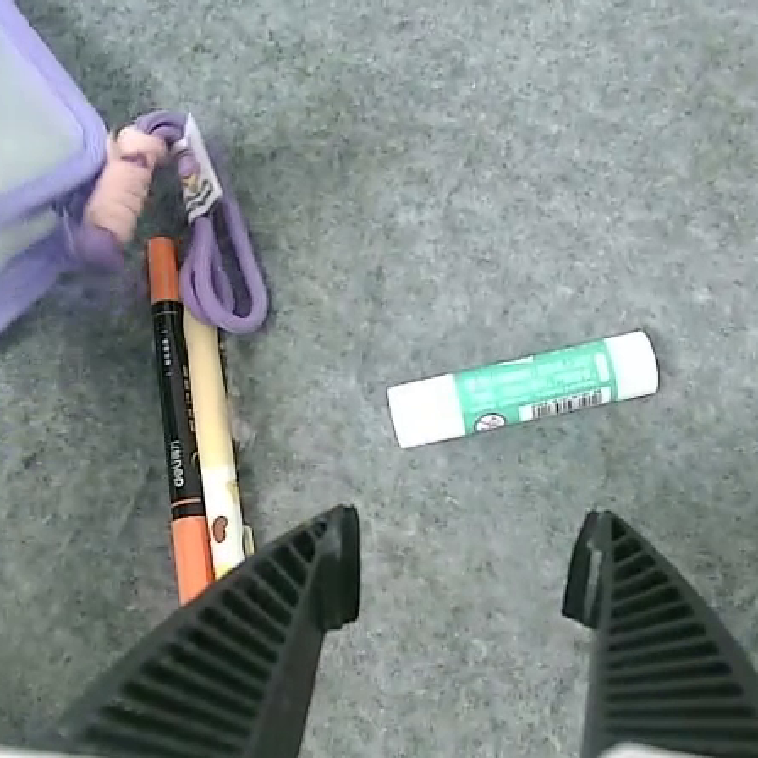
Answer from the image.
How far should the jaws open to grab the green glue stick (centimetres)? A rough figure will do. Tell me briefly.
Roughly 2 cm.
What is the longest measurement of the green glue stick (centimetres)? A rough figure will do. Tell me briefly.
8 cm.
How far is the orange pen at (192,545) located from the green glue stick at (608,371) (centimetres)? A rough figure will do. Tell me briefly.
roughly 14 cm
